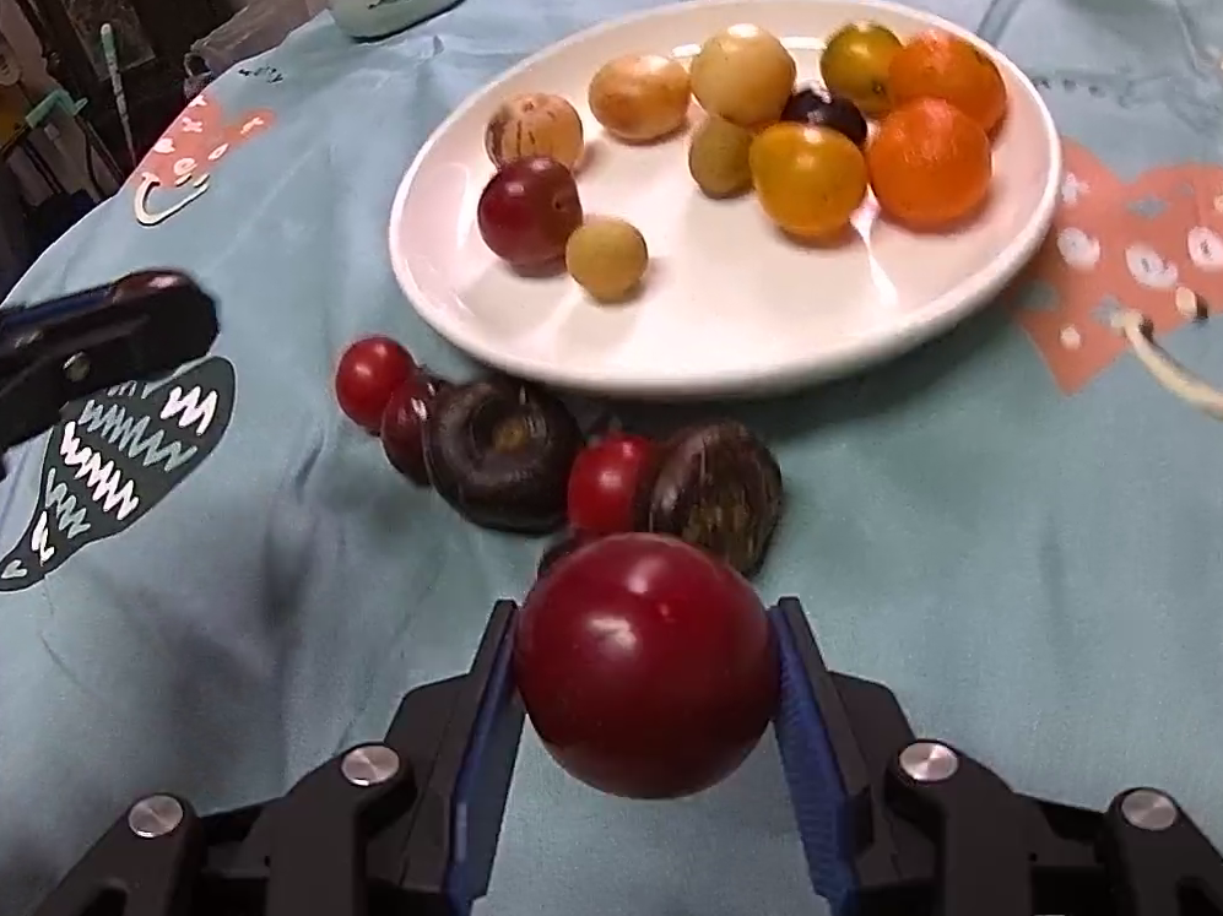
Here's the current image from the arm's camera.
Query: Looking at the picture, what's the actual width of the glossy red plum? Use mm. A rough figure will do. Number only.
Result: 37
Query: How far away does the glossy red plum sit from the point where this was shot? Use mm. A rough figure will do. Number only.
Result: 92
